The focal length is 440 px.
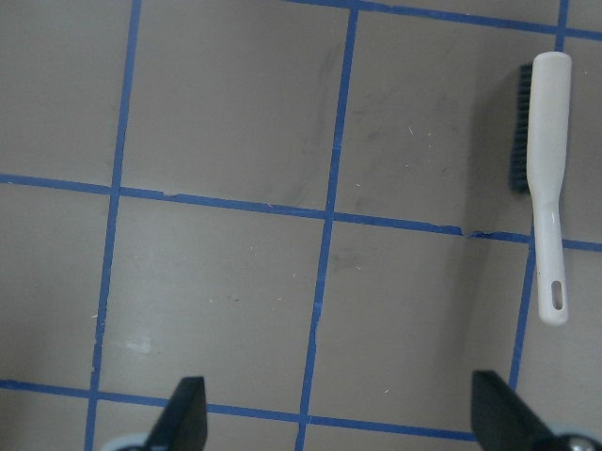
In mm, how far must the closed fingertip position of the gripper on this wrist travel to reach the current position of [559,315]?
341

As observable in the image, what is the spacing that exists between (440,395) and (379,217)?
0.721 ft

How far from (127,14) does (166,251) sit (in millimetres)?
268

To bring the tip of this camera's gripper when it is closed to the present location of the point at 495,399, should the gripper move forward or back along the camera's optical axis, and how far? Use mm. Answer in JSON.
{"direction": "back", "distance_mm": 33}

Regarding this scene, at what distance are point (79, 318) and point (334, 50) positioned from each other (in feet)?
1.38

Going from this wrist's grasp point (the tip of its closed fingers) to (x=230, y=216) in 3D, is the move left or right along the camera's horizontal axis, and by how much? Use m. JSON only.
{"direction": "left", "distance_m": 0.093}

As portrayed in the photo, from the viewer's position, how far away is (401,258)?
0.50 metres

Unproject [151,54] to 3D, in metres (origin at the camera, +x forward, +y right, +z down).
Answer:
(0.487, -0.168, -0.193)

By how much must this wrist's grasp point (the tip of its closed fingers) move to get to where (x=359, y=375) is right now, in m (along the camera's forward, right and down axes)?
(0.346, 0.055, 0.114)

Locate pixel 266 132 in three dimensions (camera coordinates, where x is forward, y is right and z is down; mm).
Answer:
(492, -40, -108)

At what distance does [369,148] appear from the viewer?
1.621 feet

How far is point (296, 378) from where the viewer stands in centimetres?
50.6

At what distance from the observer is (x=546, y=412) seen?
51.0cm

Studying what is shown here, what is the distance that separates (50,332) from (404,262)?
0.42 m

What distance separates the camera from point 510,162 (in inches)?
19.50

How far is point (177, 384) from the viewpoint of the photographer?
19.89 inches

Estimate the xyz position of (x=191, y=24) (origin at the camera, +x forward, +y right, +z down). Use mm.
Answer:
(485, -123, -226)

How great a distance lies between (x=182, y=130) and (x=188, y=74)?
6.2 centimetres

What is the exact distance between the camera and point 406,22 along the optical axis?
1.596 ft

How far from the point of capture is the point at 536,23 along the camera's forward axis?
0.49 meters

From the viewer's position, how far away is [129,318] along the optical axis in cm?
50.1

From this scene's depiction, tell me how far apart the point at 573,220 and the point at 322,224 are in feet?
0.95
